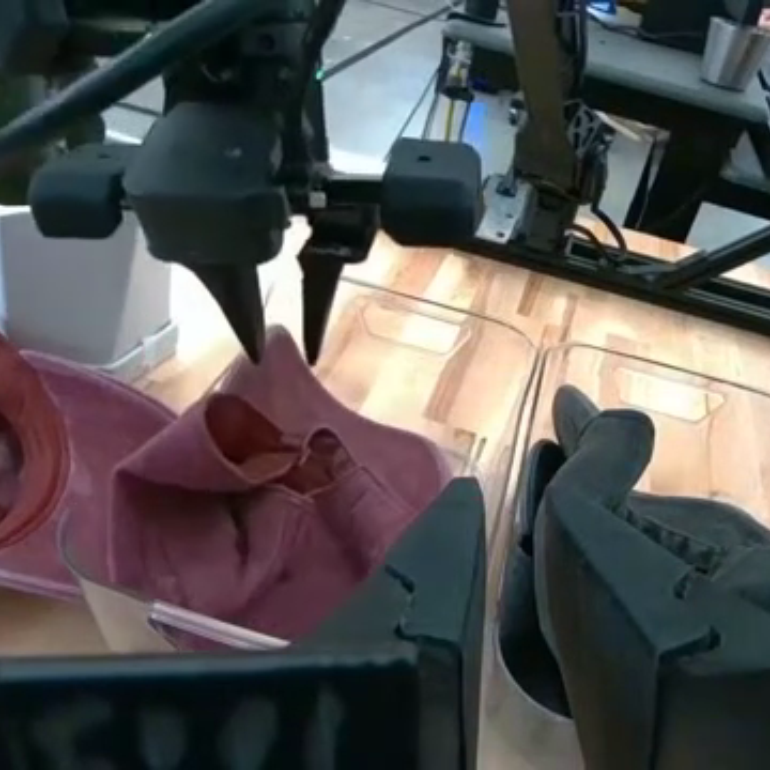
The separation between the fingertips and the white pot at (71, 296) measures 41.1 centimeters.
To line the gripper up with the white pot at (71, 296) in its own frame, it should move 25.1 centimeters left and 3.5 centimeters down.
